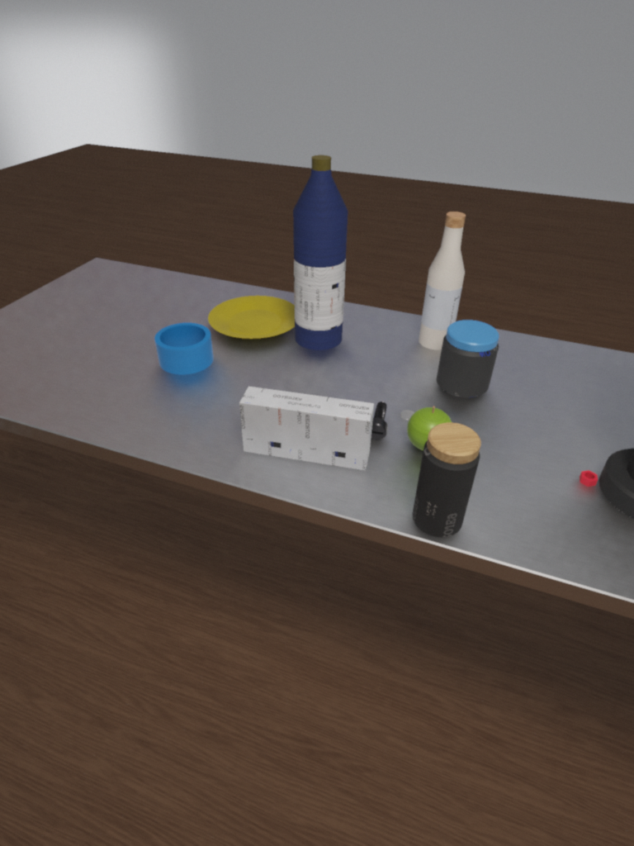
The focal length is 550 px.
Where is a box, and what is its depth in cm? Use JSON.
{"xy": [306, 427], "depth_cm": 71.6}
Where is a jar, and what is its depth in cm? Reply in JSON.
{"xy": [446, 479], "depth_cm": 58.7}
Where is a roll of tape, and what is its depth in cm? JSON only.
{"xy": [186, 355], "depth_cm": 89.9}
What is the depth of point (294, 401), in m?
0.718
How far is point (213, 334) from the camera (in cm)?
102.9
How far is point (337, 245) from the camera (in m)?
0.879
